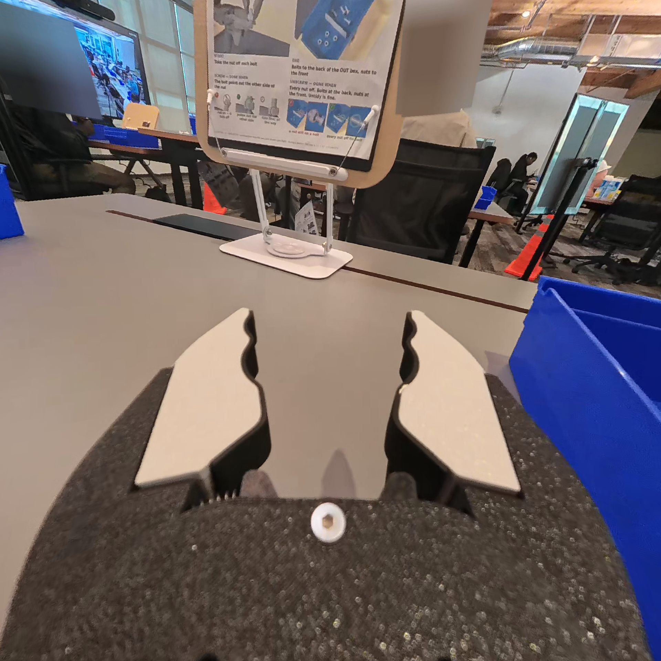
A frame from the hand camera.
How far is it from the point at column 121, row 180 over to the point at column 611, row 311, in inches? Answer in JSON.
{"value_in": 115.0}

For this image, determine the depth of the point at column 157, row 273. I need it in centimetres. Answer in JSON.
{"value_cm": 40.6}

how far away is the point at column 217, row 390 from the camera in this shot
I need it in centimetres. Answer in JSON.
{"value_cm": 8.0}

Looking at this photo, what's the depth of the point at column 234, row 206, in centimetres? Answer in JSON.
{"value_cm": 411.7}

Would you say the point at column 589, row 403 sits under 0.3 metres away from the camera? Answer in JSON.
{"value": true}

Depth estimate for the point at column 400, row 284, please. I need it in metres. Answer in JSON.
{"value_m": 0.489}

